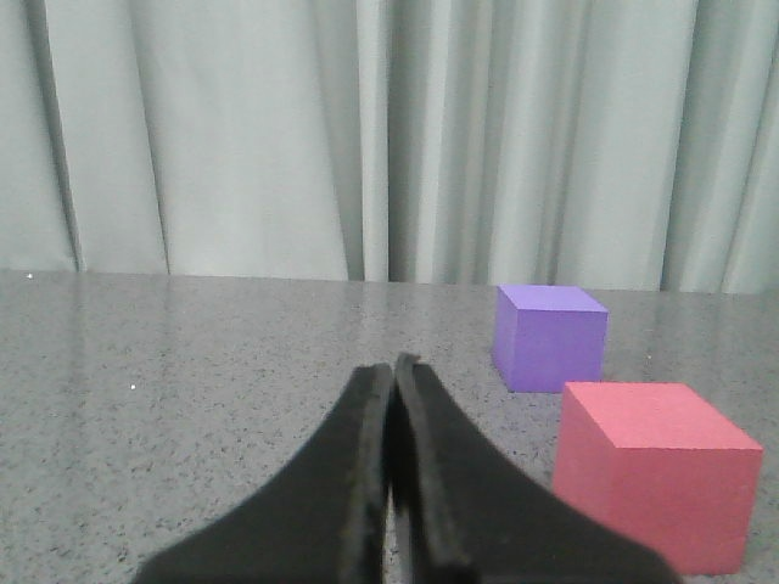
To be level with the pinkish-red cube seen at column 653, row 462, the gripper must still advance 0.09 metres.
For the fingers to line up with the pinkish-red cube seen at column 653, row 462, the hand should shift 0.10 metres right.
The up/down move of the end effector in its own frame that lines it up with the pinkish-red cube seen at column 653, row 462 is 0.08 metres down.
